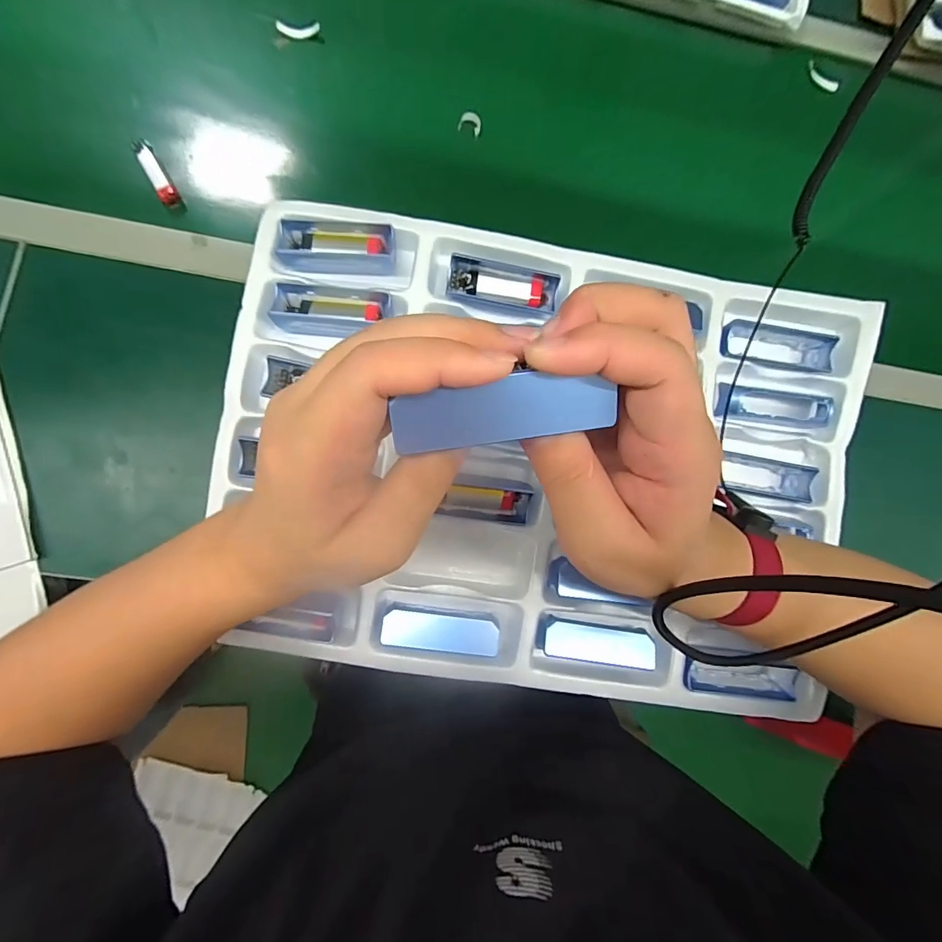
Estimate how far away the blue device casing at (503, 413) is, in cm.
15.6
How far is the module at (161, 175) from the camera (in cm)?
45.0
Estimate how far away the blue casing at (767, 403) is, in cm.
34.0
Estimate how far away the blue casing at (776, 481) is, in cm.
35.0
